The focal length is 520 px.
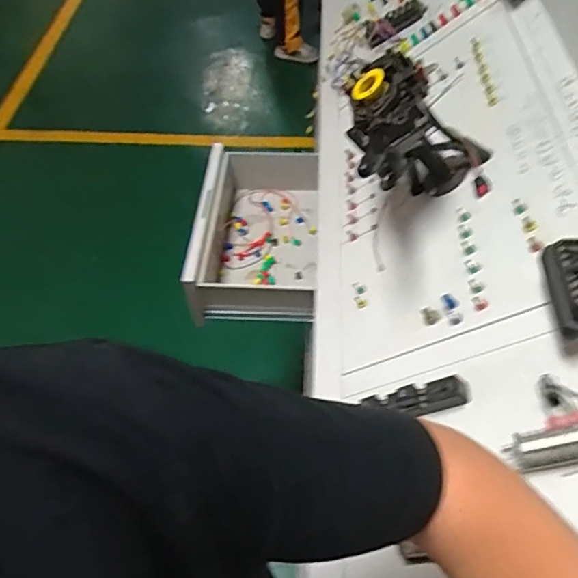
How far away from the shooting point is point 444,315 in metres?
0.685

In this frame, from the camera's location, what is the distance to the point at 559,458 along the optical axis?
1.615 feet

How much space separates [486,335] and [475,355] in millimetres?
28

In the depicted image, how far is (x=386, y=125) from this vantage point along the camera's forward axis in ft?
2.132

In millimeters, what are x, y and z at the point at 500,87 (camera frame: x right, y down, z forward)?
(331, -315, 816)

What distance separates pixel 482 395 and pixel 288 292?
1.502ft

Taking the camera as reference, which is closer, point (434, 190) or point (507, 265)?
point (507, 265)

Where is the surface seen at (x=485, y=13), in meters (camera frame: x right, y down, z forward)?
(0.355, -0.499, 0.943)

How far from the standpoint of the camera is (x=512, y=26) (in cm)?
86.4

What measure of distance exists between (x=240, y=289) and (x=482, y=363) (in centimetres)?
49.3

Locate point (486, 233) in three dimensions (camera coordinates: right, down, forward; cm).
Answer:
(26.5, -7.5, 70.2)

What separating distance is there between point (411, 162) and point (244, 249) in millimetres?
498

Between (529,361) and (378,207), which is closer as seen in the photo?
(529,361)

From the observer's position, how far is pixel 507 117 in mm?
773

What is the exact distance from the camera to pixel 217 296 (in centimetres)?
99.9

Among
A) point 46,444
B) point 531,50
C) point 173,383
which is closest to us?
point 46,444

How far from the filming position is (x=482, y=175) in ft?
2.477

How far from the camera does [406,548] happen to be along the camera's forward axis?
22.21 inches

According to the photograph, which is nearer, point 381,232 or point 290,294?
point 381,232

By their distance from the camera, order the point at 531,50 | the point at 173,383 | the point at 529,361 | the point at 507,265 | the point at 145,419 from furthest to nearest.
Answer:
the point at 531,50
the point at 507,265
the point at 529,361
the point at 173,383
the point at 145,419

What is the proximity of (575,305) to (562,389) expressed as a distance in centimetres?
8.3

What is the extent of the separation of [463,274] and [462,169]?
189 millimetres

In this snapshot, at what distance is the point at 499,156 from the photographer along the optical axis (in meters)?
0.760
